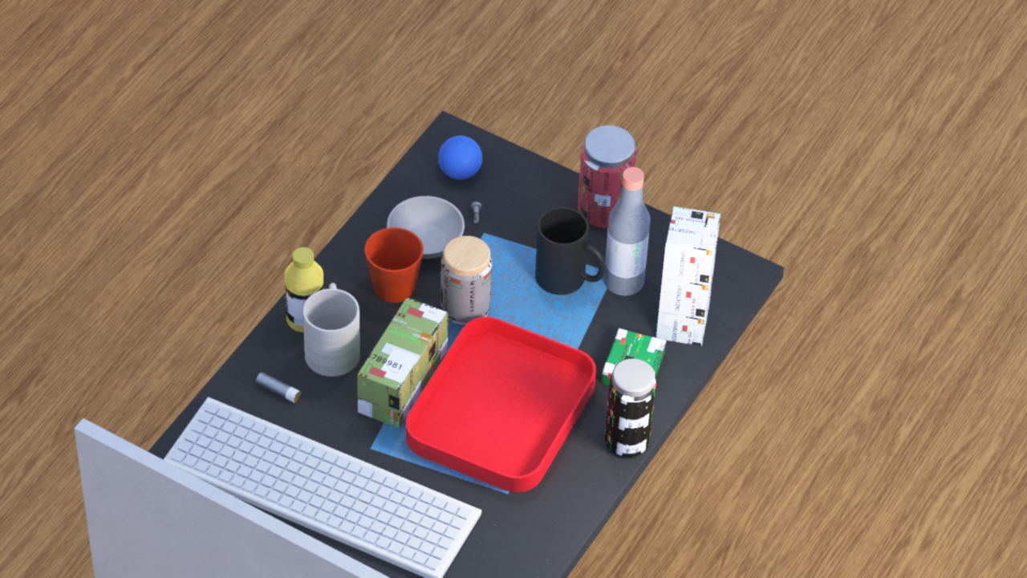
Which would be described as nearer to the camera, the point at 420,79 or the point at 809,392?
the point at 809,392

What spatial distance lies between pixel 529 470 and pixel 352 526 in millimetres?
268

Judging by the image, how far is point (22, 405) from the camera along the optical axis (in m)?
5.141

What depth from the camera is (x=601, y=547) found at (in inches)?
196.17

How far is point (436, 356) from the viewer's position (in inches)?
167.69

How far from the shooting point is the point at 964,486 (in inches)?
200.30

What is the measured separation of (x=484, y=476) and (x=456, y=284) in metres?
0.296

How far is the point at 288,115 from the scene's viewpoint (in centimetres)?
560.6

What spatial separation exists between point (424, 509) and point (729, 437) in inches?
45.37

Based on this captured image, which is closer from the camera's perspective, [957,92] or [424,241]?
[424,241]

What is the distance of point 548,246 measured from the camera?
4.307 metres

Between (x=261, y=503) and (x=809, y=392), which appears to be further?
(x=809, y=392)

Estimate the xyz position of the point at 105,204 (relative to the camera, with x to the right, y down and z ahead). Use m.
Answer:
(-0.748, -0.155, 5.447)

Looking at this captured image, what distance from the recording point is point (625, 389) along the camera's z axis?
4075 millimetres

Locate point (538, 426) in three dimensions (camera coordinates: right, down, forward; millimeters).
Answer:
(36, 195, 4217)

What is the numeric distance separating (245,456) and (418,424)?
252mm

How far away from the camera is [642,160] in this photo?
5556 millimetres
